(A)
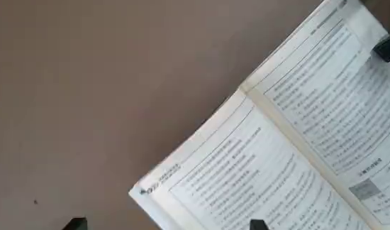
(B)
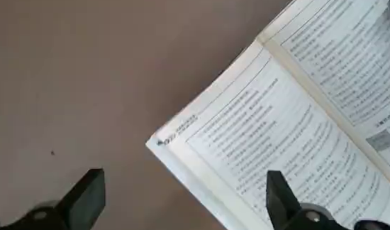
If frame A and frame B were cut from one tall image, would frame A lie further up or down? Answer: up
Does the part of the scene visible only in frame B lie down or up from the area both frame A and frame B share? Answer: down
